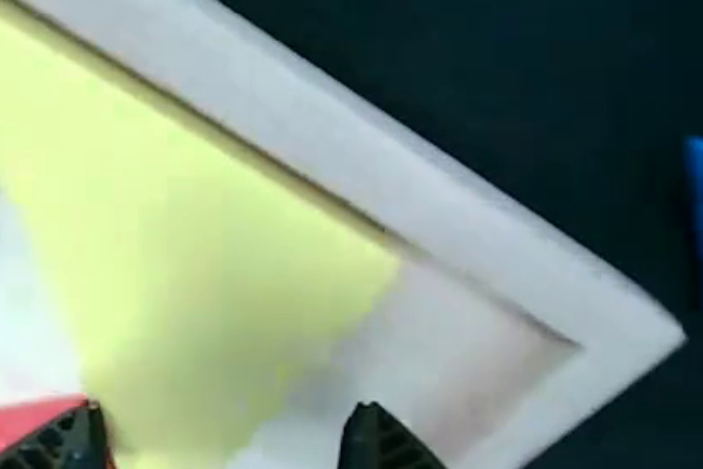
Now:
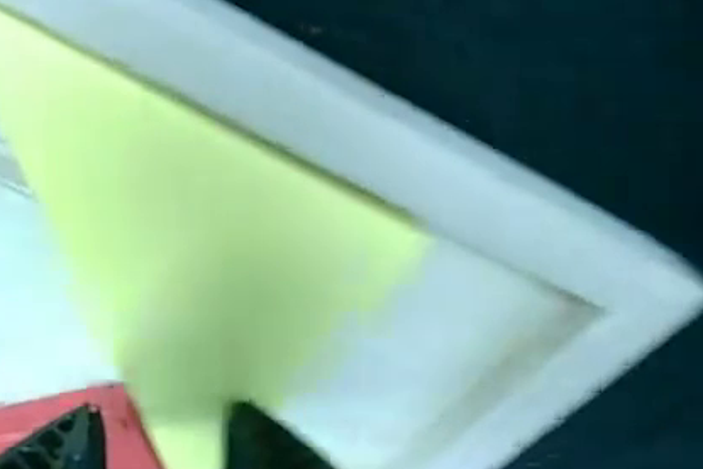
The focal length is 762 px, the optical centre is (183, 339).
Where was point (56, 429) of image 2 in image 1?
on the gripper
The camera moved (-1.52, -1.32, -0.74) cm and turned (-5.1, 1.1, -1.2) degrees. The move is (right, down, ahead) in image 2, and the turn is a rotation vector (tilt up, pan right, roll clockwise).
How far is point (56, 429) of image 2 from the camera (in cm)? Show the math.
In image 1: it moves with the camera, so can't triangulate
Depth by eye ≈ 12.2 cm
